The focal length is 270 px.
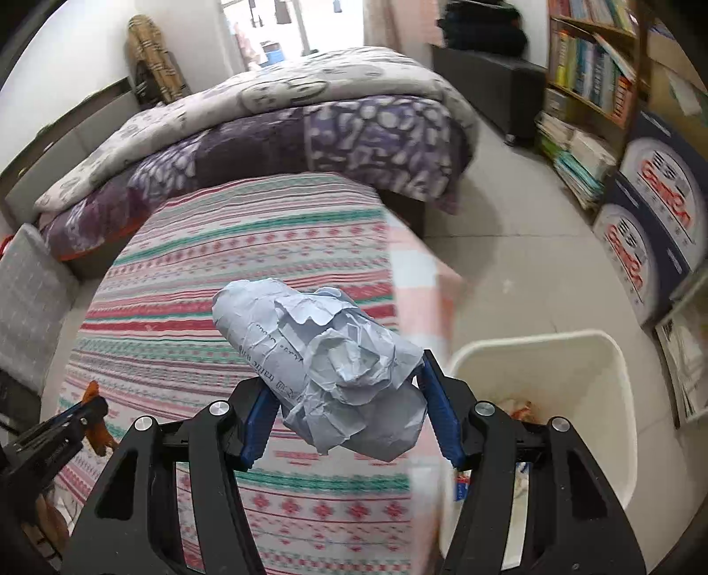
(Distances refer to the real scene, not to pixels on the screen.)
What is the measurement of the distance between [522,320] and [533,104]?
3.041 ft

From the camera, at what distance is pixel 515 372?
25.9 cm

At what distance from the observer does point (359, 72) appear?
1.510 feet

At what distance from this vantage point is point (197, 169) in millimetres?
490

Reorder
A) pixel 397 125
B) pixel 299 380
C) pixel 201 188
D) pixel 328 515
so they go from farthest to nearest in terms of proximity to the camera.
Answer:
1. pixel 201 188
2. pixel 397 125
3. pixel 328 515
4. pixel 299 380

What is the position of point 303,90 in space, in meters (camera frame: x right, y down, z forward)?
(-0.106, -0.419, 0.456)

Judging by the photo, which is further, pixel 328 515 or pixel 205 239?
pixel 205 239

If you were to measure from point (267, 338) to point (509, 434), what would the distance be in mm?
87

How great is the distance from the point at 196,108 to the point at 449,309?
739 millimetres

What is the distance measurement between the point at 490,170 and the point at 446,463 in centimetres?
99.0

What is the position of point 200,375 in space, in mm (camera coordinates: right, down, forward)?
(-170, 96, 257)

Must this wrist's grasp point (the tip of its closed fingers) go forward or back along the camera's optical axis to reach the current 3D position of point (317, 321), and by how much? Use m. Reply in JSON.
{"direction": "back", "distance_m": 0.038}

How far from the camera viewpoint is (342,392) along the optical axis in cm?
8.2

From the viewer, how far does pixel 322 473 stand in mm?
190

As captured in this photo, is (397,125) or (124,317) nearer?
(124,317)

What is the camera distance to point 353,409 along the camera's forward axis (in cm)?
8.8

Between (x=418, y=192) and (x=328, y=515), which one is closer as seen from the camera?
(x=328, y=515)

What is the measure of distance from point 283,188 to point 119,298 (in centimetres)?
36.2

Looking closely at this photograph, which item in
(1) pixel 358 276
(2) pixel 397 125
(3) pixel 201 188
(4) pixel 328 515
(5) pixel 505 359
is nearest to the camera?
(4) pixel 328 515

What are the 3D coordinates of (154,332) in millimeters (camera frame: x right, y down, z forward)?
(-275, 60, 300)

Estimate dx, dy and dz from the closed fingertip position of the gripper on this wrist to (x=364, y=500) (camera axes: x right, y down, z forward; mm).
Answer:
(7, 134, 42)

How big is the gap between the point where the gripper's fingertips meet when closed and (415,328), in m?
0.14

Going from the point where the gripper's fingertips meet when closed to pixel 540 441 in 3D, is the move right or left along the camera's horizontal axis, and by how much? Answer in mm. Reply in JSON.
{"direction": "right", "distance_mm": 56}

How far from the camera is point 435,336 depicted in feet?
0.82

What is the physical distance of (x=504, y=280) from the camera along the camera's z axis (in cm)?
58.2

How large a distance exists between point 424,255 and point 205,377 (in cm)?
28.6

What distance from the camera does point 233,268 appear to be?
13.40 inches
